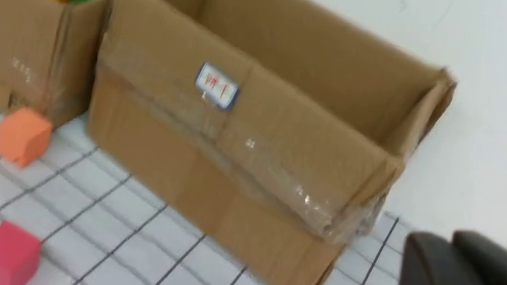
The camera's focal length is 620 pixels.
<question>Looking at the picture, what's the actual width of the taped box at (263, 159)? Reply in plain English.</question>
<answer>About 27.9 centimetres across.</answer>
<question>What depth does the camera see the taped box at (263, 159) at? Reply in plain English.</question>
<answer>49.7 centimetres, roughly.</answer>
